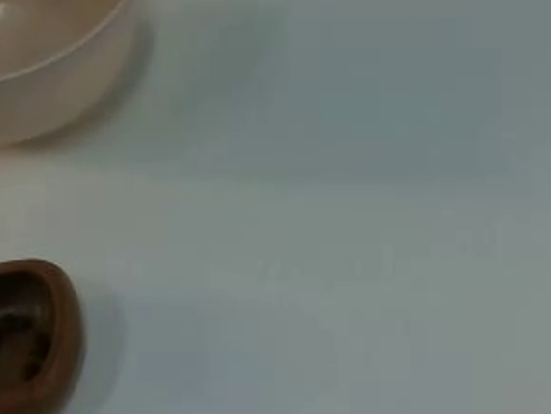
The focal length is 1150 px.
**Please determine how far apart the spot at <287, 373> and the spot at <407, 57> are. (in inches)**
~7.9 in

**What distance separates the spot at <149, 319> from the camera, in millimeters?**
~486 mm

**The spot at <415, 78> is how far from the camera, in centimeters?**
~57.9 cm

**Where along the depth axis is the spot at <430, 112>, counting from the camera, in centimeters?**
~56.2 cm

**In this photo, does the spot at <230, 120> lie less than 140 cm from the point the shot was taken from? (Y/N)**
Y

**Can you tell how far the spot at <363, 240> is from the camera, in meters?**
~0.509 m

